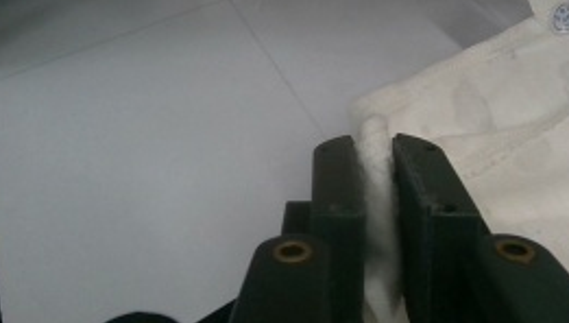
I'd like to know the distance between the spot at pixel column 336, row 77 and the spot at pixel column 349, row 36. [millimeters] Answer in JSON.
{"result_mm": 22}
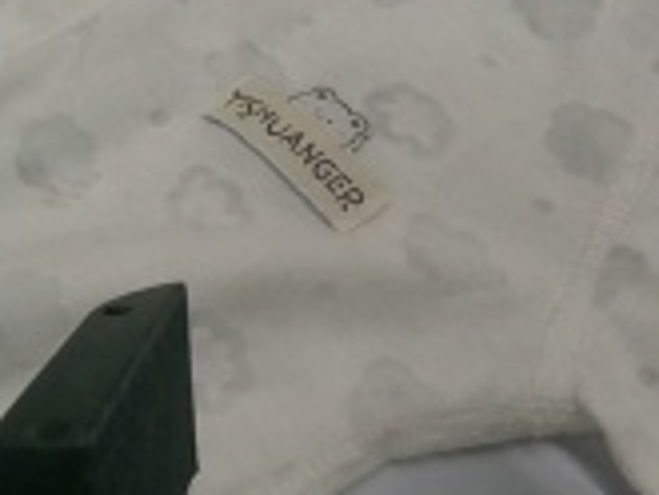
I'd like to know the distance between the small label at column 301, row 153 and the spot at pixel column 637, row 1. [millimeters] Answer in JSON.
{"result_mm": 73}
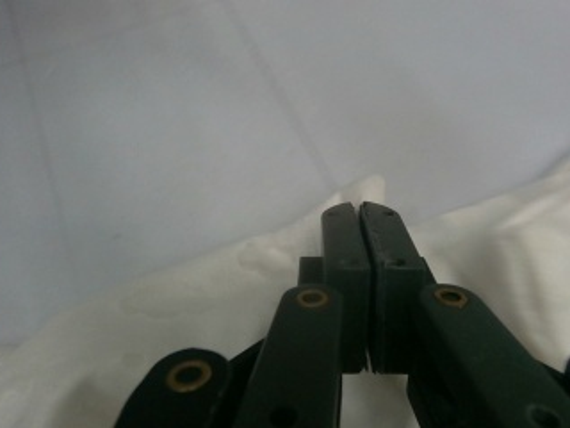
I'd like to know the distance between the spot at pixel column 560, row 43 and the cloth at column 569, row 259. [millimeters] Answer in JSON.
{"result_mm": 104}
